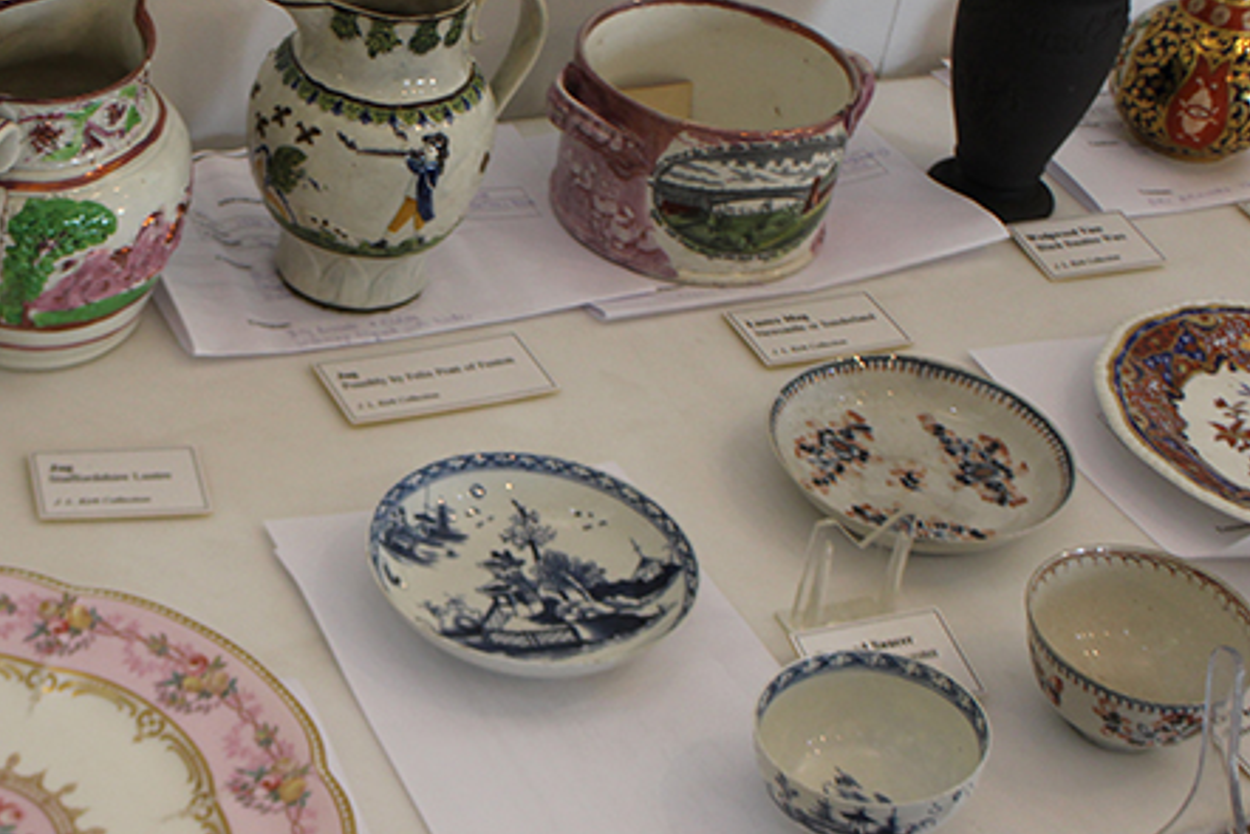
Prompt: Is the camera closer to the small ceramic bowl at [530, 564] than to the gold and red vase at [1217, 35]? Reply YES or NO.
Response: YES

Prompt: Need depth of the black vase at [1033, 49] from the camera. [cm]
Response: about 108.9 cm

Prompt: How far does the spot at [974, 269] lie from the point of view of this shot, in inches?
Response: about 44.4 in

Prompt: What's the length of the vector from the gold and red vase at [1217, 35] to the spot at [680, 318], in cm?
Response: about 30.4 cm

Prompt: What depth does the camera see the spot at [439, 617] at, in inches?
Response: about 34.9 in

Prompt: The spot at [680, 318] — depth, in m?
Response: about 1.068 m

